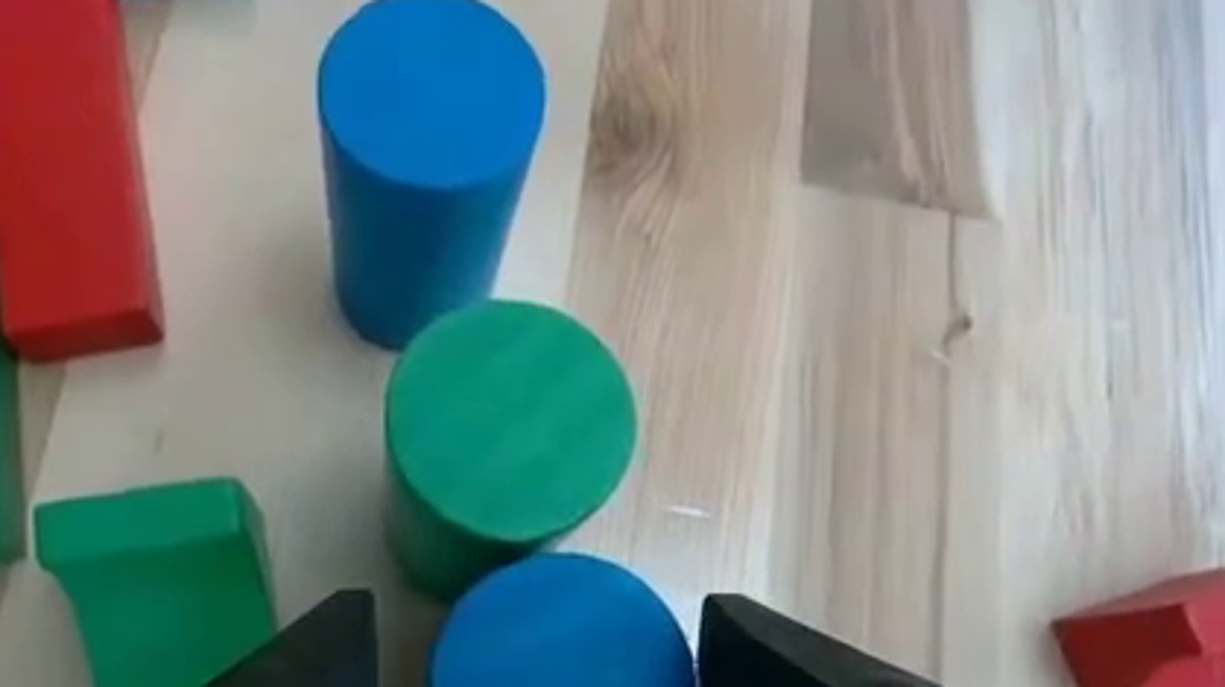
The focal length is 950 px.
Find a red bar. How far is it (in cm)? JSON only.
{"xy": [62, 188], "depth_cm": 16.2}
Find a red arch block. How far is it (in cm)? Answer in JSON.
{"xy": [1214, 685], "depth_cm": 15.4}
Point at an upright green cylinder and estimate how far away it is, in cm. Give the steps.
Pixel: (513, 437)
Edges: (432, 325), (552, 540)
Size in the image = √((552 − 432)² + (540 − 325)²) = 246 px
Physical size ≈ 2.9 cm
Distance from the camera = focal length × physical size ÷ size in the image = 950 × 2.9 ÷ 246 = 11.2 cm
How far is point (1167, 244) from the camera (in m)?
0.19
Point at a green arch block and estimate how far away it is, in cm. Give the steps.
Pixel: (162, 597)
Edges: (80, 625), (267, 567)
Size in the image = √((267 − 80)² + (625 − 567)²) = 196 px
Physical size ≈ 3.0 cm
Distance from the camera = focal length × physical size ÷ size in the image = 950 × 3.0 ÷ 196 = 14.5 cm
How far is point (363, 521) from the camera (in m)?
0.17
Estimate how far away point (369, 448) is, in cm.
17.0
